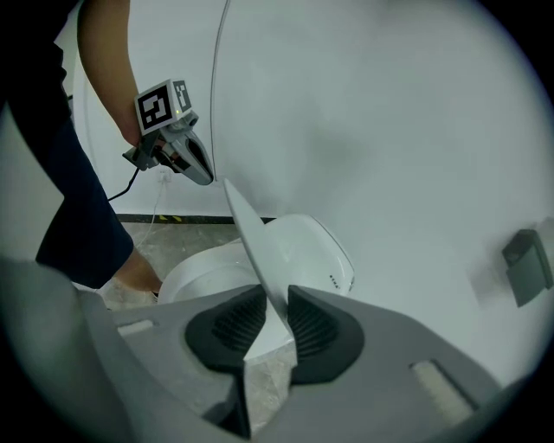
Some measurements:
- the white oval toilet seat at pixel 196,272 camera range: 370 mm.
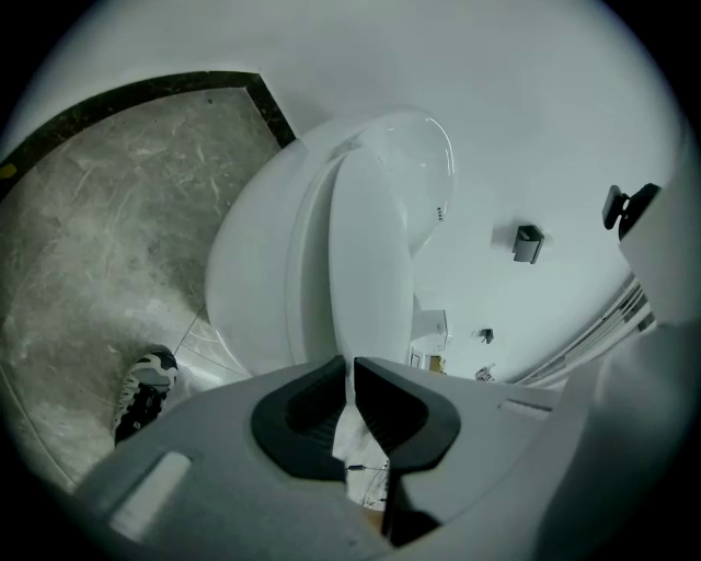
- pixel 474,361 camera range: 1972 mm.
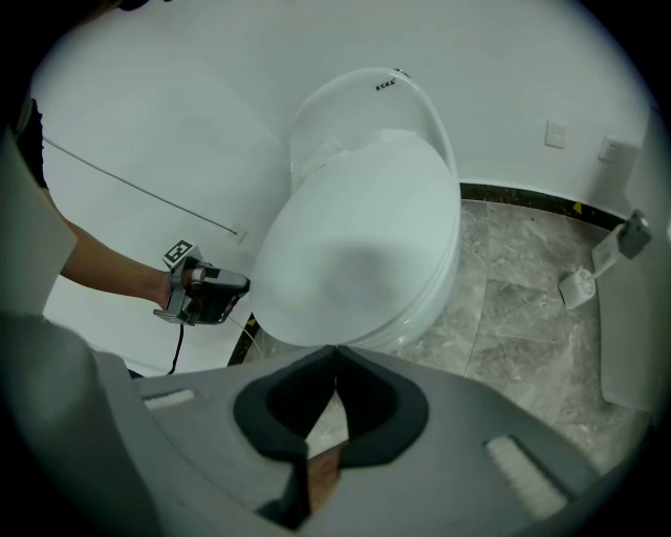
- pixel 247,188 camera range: 760 mm.
